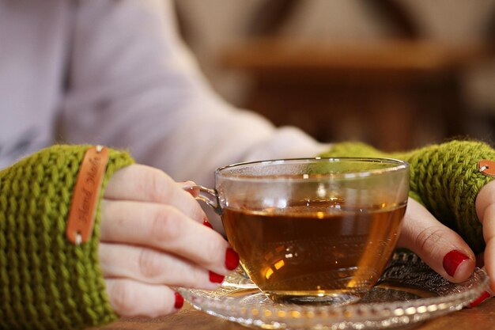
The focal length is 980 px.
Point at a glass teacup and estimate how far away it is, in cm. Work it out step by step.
Location: (312, 222)
Edges: (198, 197), (399, 225)
Span in pixels = sqrt((399 - 198)**2 + (225 - 197)**2) = 203 px
True span ~ 10.1 cm
Distance = focal length * true span / span in pixels = 980 * 10.1 / 203 = 48.8 cm
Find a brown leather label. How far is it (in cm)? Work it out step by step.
Location: (86, 195)
Edges: (75, 243), (98, 146)
Span in pixels = sqrt((98 - 75)**2 + (243 - 146)**2) = 100 px
True span ~ 4.7 cm
Distance = focal length * true span / span in pixels = 980 * 4.7 / 100 = 46.1 cm
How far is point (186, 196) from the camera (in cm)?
50.0
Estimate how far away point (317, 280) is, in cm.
48.9
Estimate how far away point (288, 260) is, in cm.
48.9
